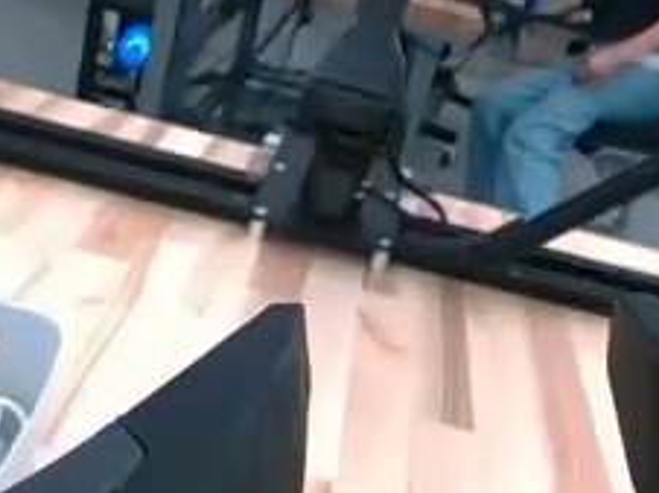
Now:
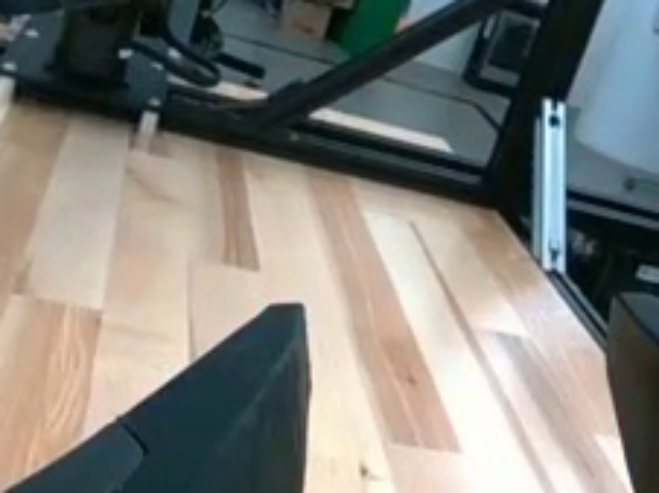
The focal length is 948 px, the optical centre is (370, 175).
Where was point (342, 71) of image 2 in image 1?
[566, 211]
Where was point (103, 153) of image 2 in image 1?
[339, 294]
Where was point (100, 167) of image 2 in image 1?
[335, 311]
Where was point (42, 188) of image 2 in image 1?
hidden
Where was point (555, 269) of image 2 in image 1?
out of view
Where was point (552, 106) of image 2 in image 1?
out of view
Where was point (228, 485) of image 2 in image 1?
on the gripper
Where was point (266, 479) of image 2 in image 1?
on the gripper
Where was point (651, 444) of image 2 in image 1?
on the gripper
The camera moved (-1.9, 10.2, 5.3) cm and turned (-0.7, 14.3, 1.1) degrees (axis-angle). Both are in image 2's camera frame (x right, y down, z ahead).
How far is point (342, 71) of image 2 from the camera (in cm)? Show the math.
In image 1: (566, 211)
Lens distortion: small
Corrected for the turn = (566, 211) rotated by (0.7, -14.3, -1.1) degrees = (327, 197)
Parallax in y = 197 − 71 = 126 px
Pixels from centre = 197 − 175 = 22 px
Depth = (focal length × move down − pixels from centre × move ahead) / parallax = (948 × 10.2 − 22 × 5.3) / 126 = (9669.6 − 116.6) / 126 = 9553 / 126 = 75.8 cm
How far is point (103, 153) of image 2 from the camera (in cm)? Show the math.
In image 1: (339, 294)
Lens distortion: small
Corrected for the turn = (339, 294) rotated by (0.7, -14.3, -1.1) degrees = (98, 290)
Parallax in y = 290 − 153 = 137 px
Pixels from centre = 290 − 175 = 115 px
Depth = (focal length × move down − pixels from centre × move ahead) / parallax = (948 × 10.2 − 115 × 5.3) / 137 = (9669.6 − 609.5) / 137 = 9060.1 / 137 = 66.1 cm
